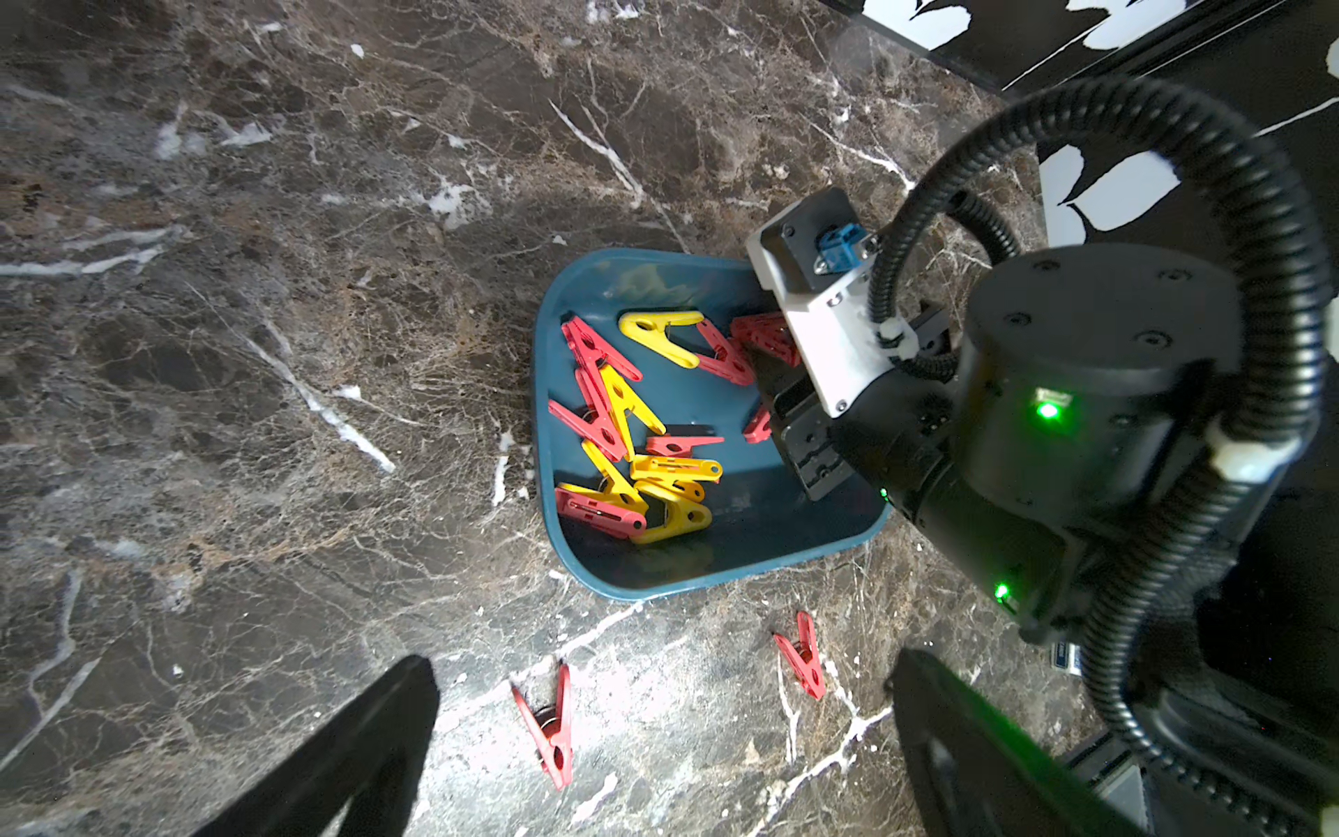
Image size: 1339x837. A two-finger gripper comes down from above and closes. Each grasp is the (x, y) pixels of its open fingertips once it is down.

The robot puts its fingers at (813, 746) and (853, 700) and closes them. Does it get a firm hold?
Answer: No

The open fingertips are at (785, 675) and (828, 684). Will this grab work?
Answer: No

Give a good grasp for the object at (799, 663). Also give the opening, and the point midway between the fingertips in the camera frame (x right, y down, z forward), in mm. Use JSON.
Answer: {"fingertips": [[778, 678], [820, 641]], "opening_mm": 45, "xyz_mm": [104, 174, 346]}

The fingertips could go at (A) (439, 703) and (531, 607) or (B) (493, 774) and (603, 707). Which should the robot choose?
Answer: B

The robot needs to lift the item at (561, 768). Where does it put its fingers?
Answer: [[506, 748], [585, 708]]

